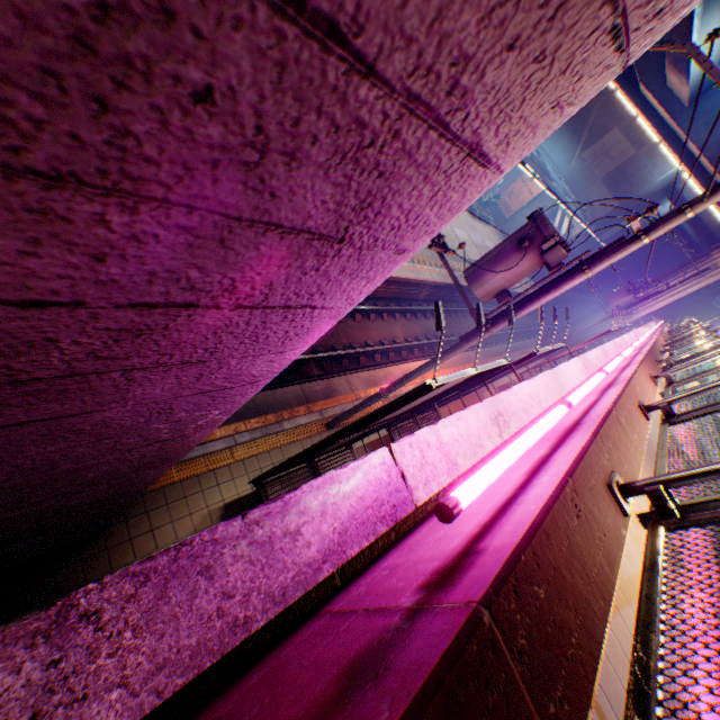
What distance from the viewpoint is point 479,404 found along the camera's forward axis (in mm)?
3324

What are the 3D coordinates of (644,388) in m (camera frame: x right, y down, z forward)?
(4.01, 0.40, 5.08)

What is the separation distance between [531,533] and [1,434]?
6.78 feet

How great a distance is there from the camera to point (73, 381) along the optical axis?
122 centimetres

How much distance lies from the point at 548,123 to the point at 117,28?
1.09 meters

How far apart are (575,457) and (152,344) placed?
2302 millimetres

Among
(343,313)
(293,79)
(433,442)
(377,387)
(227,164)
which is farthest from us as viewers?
(377,387)

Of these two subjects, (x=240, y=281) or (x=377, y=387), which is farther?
(x=377, y=387)

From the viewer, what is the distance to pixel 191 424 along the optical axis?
2.31 metres

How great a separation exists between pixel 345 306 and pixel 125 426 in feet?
4.21

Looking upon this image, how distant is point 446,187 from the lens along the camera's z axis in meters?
1.12

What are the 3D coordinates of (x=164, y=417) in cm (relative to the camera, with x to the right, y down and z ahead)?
(-106, 32, 196)

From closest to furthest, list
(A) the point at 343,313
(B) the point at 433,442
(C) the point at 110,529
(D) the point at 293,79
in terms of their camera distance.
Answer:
(D) the point at 293,79 → (A) the point at 343,313 → (B) the point at 433,442 → (C) the point at 110,529

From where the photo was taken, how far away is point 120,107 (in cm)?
55

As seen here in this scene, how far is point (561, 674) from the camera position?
45.1 inches

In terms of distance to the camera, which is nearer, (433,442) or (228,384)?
(228,384)

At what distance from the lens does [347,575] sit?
6.18 ft

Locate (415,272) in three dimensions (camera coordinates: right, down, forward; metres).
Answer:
(2.99, -4.68, 19.34)

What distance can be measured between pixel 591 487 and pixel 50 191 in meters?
2.55

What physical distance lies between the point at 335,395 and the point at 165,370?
975cm

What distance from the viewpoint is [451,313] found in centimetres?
2267

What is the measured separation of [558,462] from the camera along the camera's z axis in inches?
86.7
